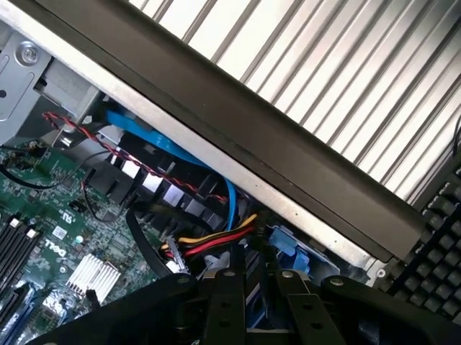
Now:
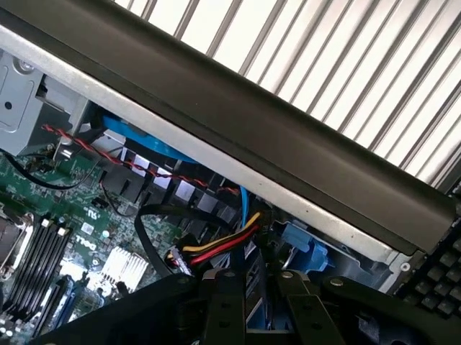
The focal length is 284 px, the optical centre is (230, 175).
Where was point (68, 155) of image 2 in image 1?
[67, 143]
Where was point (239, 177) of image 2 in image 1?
[237, 177]
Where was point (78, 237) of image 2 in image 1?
[48, 241]
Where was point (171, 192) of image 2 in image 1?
[159, 196]
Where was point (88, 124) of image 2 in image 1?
[90, 117]
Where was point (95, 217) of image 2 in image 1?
[70, 221]
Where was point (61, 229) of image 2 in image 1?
[31, 231]
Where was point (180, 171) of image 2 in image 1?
[171, 175]
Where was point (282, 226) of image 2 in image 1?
[270, 230]
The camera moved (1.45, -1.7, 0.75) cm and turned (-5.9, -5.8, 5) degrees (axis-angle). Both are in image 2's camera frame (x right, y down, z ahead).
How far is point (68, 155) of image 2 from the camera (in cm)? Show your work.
In image 1: (67, 143)
Lens distortion: small
With the camera's turn undone = (67, 143) rotated by (5.9, 5.8, -5) degrees = (98, 128)
Shift in x = 98 − 68 = 30 px
Pixels from centre = 98 − 230 = -132 px
Depth = (focal length × move right − pixels from centre × move ahead) ÷ shift = (284 × 1.45 − (-132) × 0.75) ÷ 30 = (411.8 − (-99)) ÷ 30 = 510.8 ÷ 30 = 17.0 cm
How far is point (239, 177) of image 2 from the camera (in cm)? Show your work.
In image 1: (237, 177)
Lens distortion: small
With the camera's turn undone = (237, 177) rotated by (5.9, 5.8, -5) degrees = (265, 146)
Shift in y = 146 − 177 = -31 px
Pixels from centre = 146 − 175 = -29 px
Depth = (focal length × move down − pixels from centre × move ahead) ÷ shift = (284 × (-1.7) − (-29) × 0.75) ÷ (-31) = (-482.8 − (-21.75)) ÷ (-31) = -461.05 ÷ (-31) = 14.9 cm
